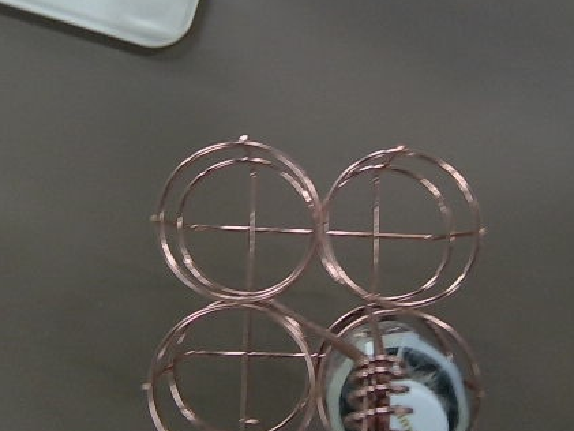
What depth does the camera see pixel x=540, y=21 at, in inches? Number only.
22.6

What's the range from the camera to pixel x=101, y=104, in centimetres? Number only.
54.8

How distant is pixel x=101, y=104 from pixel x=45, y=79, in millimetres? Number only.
51

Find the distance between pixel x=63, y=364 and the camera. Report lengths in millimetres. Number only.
525

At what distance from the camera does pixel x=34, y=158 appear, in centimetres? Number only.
54.1

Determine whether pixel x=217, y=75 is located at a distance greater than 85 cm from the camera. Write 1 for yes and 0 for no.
0

